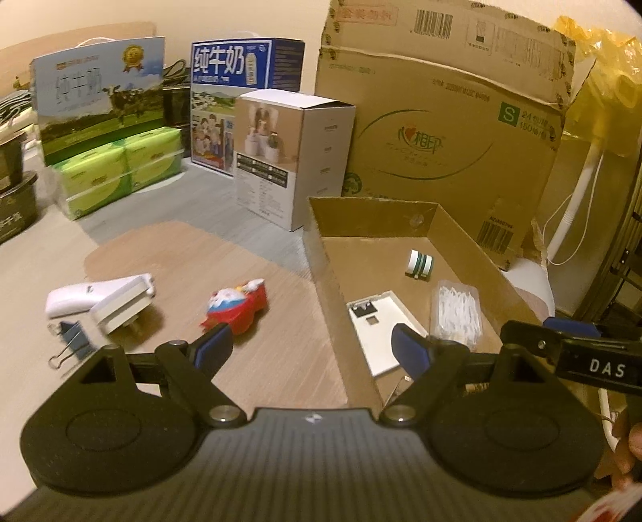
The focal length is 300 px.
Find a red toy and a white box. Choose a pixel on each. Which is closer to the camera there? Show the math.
Red toy: pixel (235, 307), depth ≈ 26.0 cm
White box: pixel (291, 138), depth ≈ 36.4 cm
Compare the depths: 26.0 < 36.4
Closer: red toy
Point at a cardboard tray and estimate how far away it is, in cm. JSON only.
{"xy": [357, 241], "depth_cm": 43.3}
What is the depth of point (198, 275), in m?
0.342
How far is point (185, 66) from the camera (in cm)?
119.2
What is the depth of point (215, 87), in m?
0.489
